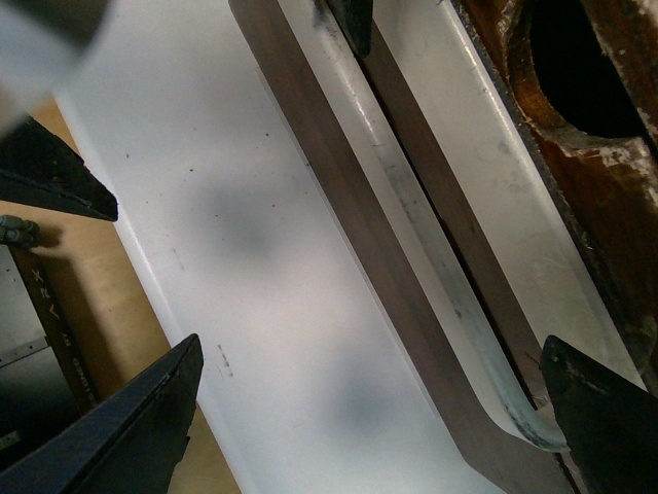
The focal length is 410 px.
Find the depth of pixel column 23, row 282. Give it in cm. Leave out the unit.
74.8
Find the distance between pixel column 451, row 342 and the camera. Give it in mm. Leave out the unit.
115
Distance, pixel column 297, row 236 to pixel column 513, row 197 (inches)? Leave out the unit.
6.9
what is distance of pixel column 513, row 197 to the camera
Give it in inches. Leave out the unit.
4.3
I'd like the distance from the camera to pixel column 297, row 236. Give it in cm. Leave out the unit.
27.2
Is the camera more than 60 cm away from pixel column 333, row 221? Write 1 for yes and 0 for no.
0
